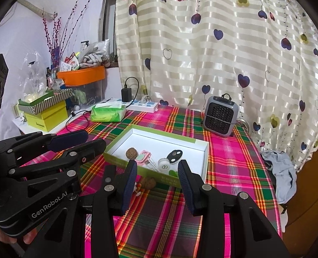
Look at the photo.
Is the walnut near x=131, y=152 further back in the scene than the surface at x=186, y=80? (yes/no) no
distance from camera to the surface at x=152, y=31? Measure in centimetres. 44.5 centimetres
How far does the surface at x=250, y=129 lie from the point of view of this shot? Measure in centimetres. 53.9 centimetres
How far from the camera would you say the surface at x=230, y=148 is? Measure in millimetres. 374 millimetres
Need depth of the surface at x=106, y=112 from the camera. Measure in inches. 18.6 inches
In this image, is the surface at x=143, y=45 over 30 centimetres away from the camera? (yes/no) yes
